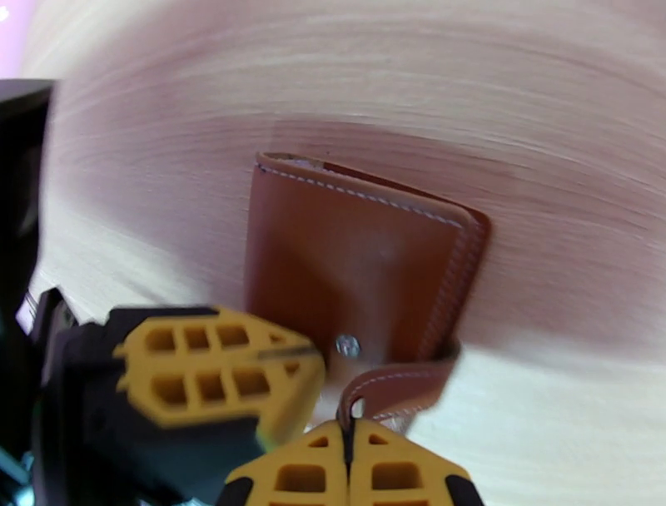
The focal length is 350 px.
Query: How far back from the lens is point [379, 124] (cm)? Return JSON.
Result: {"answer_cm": 10.2}
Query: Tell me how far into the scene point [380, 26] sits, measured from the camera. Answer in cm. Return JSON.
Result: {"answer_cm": 9.1}
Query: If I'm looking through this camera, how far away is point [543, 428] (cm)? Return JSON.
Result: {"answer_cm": 10.5}
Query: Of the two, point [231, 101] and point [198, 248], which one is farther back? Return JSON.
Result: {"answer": "point [198, 248]"}
